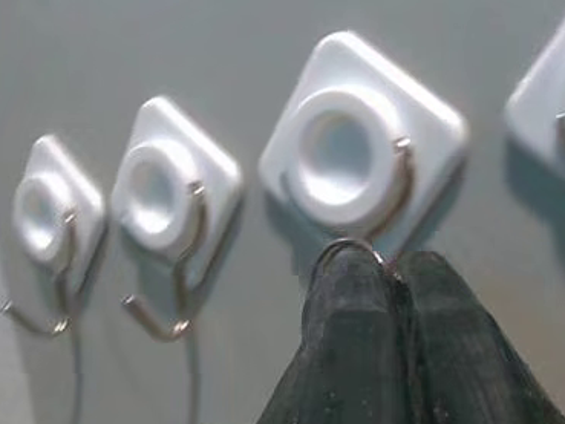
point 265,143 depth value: 0.149 m.
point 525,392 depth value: 0.061 m.
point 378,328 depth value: 0.070 m.
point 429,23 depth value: 0.117 m.
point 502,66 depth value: 0.108 m.
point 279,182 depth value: 0.148 m.
